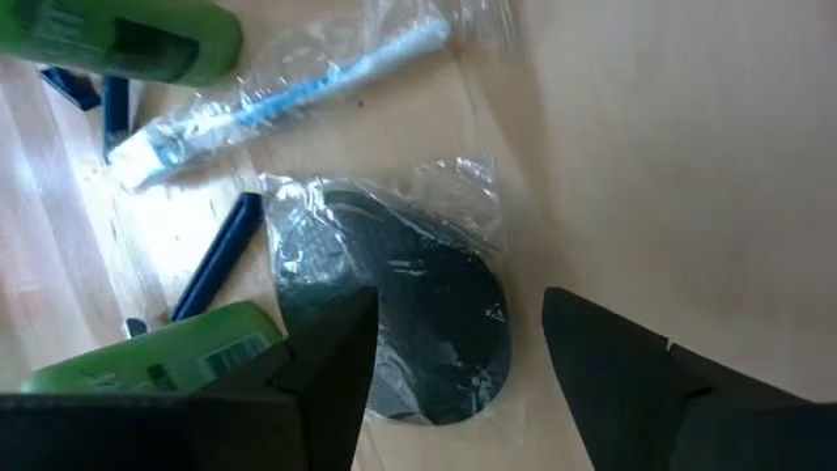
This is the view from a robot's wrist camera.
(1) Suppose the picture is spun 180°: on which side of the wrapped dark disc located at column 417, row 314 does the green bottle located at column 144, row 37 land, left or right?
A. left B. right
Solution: B. right
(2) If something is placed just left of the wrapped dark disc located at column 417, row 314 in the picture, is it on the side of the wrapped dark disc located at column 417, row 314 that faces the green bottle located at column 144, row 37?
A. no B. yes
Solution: B. yes
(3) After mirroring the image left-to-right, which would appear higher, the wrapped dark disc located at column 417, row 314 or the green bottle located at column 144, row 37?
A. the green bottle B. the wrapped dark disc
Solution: A. the green bottle
